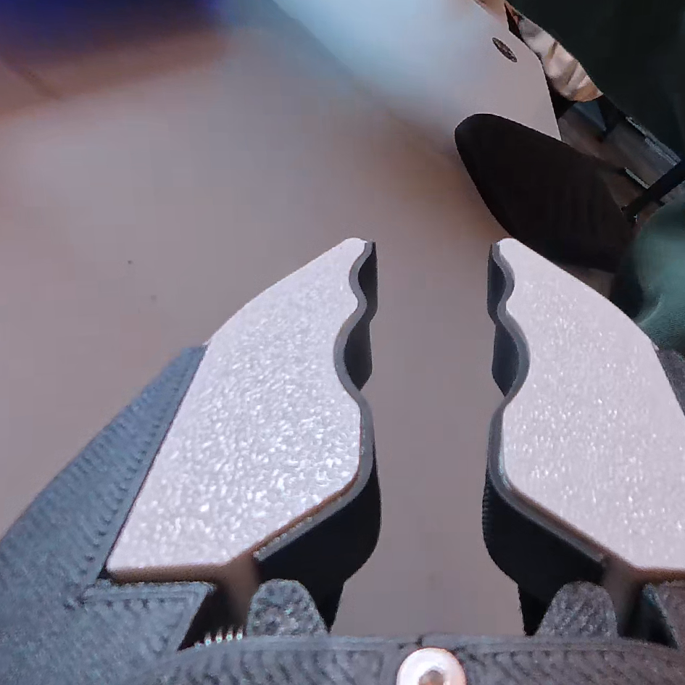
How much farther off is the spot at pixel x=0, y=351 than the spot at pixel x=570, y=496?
0.102 meters

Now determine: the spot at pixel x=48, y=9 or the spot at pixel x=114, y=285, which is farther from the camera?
The spot at pixel x=48, y=9

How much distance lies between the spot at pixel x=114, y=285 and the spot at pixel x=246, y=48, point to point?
0.178 meters

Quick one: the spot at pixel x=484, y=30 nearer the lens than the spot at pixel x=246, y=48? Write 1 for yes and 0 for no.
0

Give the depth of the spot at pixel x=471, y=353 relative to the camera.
0.274 meters

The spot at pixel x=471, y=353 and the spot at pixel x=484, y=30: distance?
0.455 meters

